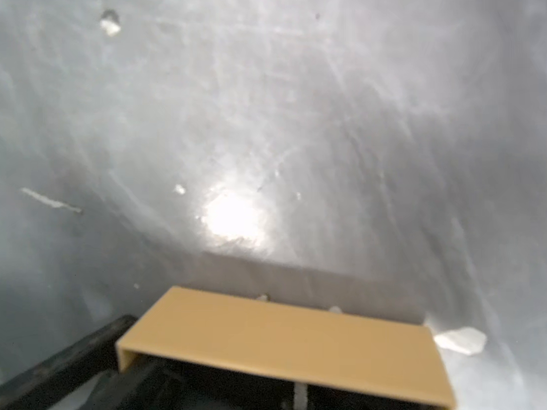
The distance from the camera to the point at x=502, y=313 comes out to 86 mm.
The distance from the camera to the point at x=526, y=0 comes out to 68 mm.
The point at x=460, y=281 sits 86 mm from the camera.
The point at x=304, y=31 is at a depth of 77 mm.
